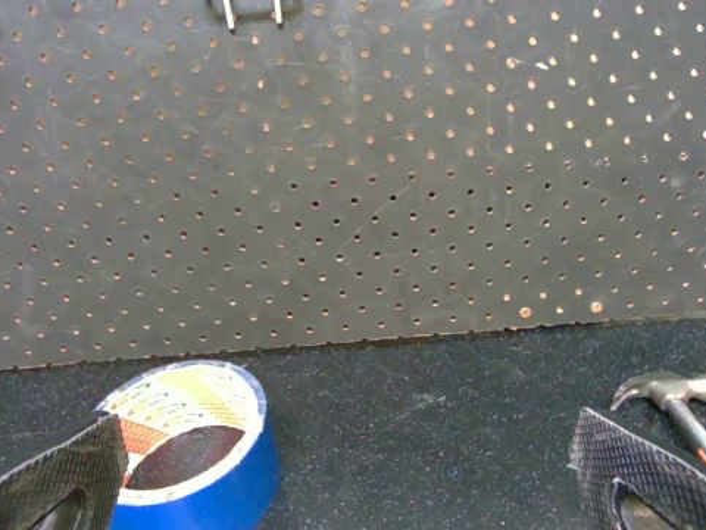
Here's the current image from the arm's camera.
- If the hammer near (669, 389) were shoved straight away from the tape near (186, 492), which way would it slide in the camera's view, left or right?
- Right
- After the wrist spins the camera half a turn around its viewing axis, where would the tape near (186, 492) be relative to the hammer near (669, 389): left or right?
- Right
